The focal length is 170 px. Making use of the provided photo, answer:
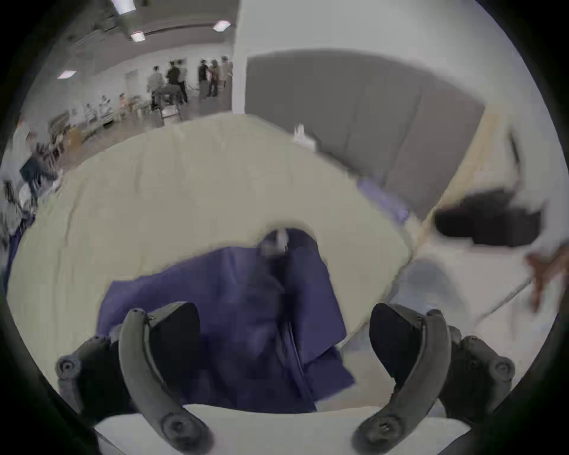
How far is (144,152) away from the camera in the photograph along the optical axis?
1.302 ft

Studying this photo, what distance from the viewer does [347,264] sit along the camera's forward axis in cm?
24.9

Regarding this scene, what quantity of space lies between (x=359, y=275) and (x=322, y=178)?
248 mm

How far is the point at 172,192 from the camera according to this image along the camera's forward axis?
0.291 meters

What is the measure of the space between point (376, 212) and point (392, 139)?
22.6 centimetres

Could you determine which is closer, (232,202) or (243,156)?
(232,202)

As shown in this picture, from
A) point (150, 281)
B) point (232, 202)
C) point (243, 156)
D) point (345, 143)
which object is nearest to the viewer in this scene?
point (150, 281)

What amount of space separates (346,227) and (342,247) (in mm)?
48

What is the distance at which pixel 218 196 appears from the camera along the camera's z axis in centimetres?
30.1

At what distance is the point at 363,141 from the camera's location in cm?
43.3

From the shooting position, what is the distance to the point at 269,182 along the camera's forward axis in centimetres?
35.1

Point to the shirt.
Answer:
[215,292]

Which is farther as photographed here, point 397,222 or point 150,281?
point 397,222

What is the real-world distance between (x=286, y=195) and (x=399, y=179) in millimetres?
340

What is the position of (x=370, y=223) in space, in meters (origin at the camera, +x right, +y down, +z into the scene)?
(0.175, -0.009, 0.316)

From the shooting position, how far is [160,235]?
22.7 cm

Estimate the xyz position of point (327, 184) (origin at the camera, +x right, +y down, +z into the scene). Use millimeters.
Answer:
(99, -101, 378)

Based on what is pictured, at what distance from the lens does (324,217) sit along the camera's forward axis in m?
0.307
